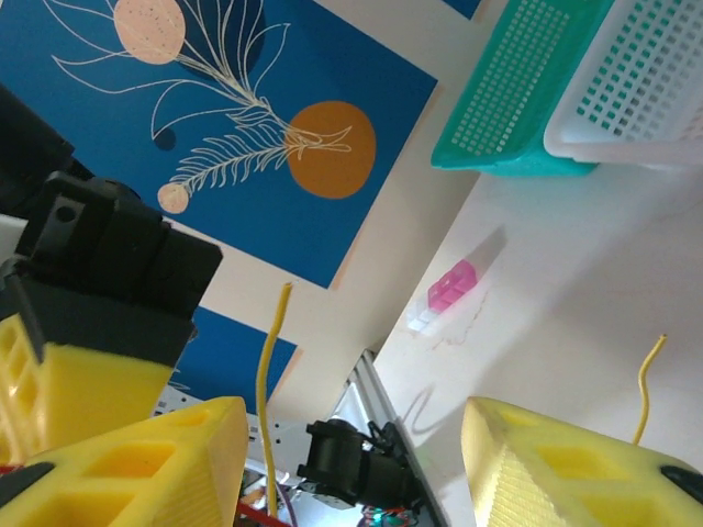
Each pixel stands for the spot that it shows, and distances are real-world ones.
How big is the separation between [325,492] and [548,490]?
0.48 m

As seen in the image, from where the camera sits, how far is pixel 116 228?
15.7 cm

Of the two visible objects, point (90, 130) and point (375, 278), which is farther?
point (375, 278)

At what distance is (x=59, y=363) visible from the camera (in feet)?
0.37

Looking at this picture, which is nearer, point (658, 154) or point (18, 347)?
point (18, 347)

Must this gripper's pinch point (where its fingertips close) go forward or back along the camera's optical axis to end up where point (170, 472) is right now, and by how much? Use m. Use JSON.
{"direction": "back", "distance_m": 0.031}

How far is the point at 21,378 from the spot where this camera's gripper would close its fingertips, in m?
0.10

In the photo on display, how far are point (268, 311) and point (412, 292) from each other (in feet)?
0.90

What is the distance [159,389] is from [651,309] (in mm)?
387

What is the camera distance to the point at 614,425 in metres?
0.34

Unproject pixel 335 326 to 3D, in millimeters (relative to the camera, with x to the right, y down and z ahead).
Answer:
(-26, 120, 821)

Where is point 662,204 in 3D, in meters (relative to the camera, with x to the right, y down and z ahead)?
(0.287, -0.054, 0.391)

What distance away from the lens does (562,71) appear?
625mm

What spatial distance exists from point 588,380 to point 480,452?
0.36 m

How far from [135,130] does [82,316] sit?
2.102ft

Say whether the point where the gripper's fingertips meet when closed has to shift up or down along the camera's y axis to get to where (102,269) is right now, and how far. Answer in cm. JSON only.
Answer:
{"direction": "up", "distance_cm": 3.1}

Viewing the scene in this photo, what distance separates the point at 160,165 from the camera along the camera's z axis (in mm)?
693

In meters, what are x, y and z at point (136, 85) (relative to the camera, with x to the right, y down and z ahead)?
(-0.326, -0.274, 0.657)

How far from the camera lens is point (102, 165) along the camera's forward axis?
2.228 feet

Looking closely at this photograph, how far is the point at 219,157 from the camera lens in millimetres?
705

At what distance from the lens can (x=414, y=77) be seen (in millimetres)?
724

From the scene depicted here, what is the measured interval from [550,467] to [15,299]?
15.0 cm

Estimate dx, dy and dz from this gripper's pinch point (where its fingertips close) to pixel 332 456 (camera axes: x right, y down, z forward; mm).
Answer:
(-21, 187, 397)

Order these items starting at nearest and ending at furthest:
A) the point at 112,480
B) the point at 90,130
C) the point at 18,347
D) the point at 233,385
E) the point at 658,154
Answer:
the point at 112,480 < the point at 18,347 < the point at 658,154 < the point at 90,130 < the point at 233,385

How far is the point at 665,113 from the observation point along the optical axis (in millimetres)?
407

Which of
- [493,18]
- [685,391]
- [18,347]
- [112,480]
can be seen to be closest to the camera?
[112,480]

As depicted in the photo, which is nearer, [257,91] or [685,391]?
[685,391]
